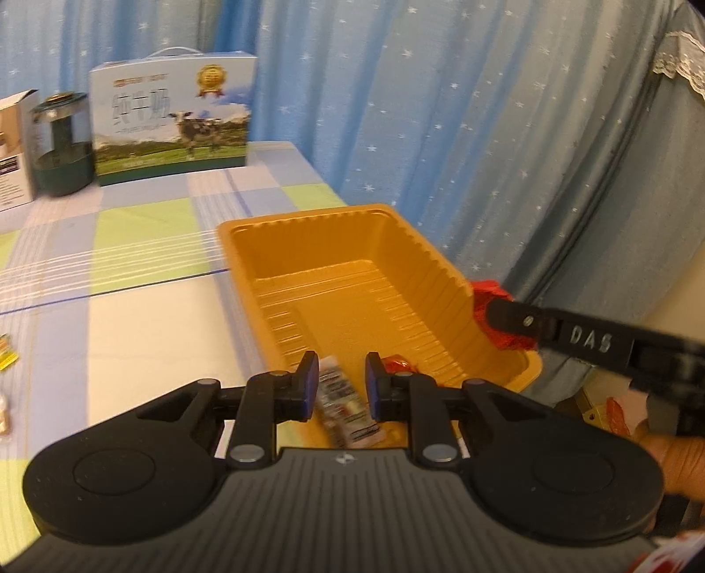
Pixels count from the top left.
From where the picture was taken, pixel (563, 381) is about 1014 millimetres away.
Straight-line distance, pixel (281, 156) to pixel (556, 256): 1038 millimetres.
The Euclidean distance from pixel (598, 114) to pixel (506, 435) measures 1179 millimetres.
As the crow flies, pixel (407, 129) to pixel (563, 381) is 1059 millimetres.
